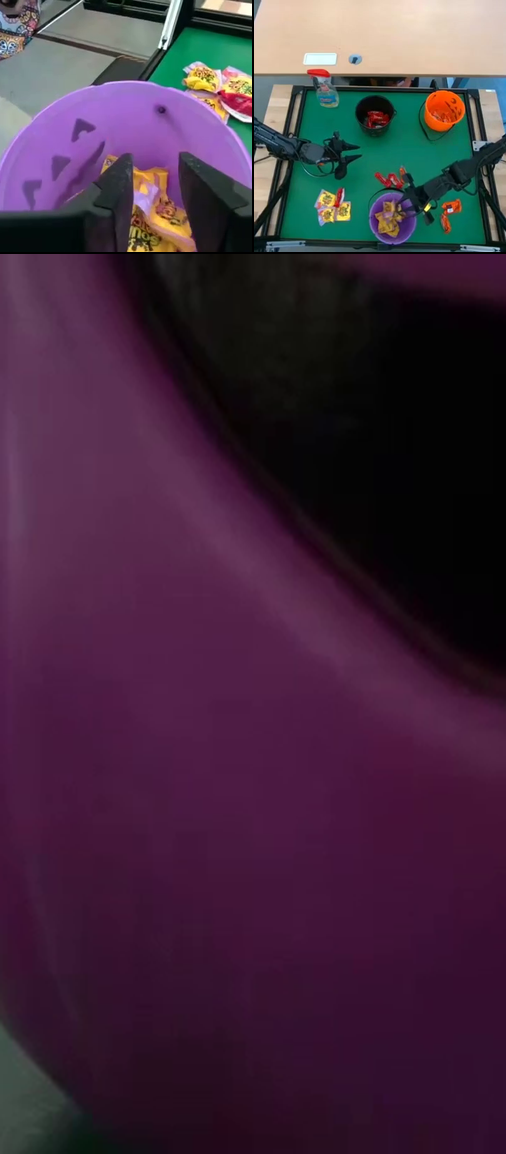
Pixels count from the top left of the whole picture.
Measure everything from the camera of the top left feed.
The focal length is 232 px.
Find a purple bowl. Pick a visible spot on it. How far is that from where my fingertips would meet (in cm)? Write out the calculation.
Where the fingertips would meet: at (154, 166), depth ~ 10.9 cm
Purple bowl: at (47, 163), depth ~ 21.2 cm
Ahead = object depth - fingertip depth = 21.2 - 10.9 = 10.3 cm
Right of the fingertips ~ -8.8 cm
Down from the fingertips ~ 1.5 cm
Total distance = sqrt(ahead**2 + right**2 + down**2) = sqrt(10.3**2 + (-8.8)**2 + 1.5**2) = 13.6 cm
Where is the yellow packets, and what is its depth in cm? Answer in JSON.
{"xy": [150, 212], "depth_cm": 20.5}
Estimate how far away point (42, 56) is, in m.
1.91
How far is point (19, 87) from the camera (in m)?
1.67
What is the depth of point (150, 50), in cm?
188.6
